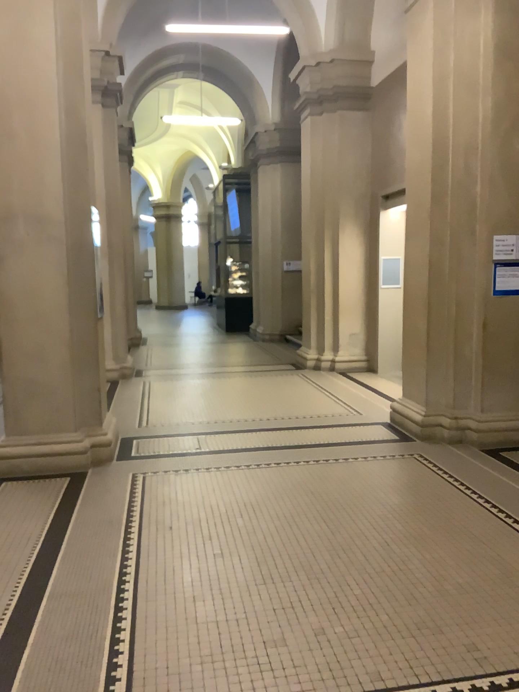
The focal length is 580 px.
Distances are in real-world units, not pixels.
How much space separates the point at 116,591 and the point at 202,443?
224cm

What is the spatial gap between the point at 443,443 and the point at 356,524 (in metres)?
1.73

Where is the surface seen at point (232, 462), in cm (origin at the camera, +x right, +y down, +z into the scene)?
(-21, 99, 465)

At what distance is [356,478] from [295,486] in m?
0.49

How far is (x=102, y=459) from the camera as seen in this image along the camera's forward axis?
4.70m

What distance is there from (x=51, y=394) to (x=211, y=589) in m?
2.39

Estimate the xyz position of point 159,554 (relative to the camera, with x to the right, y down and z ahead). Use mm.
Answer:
(-537, 1171, 3148)

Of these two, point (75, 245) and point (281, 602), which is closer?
point (281, 602)

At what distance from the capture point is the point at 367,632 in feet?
8.04

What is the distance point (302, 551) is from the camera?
3.18 meters

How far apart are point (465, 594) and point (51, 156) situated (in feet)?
13.0

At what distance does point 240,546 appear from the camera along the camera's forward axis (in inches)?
128

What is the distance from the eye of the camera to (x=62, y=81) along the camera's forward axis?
4.38 metres

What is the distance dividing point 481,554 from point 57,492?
2.80 m

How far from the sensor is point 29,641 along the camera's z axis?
2426 mm

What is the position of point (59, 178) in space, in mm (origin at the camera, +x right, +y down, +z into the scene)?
(-1505, -1210, 4387)

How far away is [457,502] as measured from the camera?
3783 millimetres

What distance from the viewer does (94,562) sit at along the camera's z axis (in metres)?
3.07

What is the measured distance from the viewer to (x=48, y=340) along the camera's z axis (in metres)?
4.52
